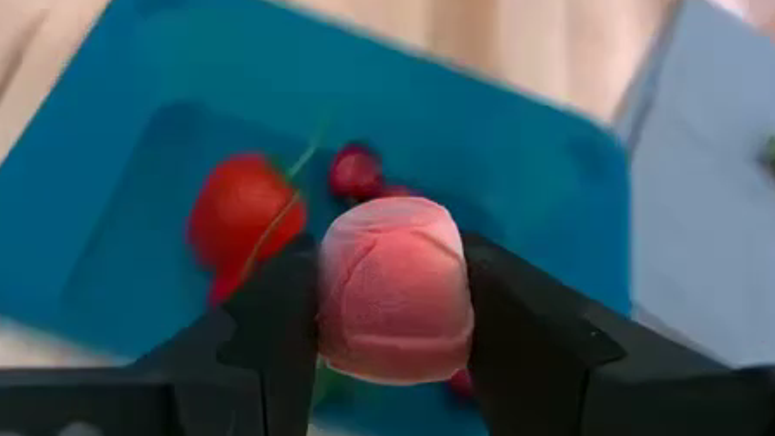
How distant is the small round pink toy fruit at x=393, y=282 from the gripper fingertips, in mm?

22 millimeters.

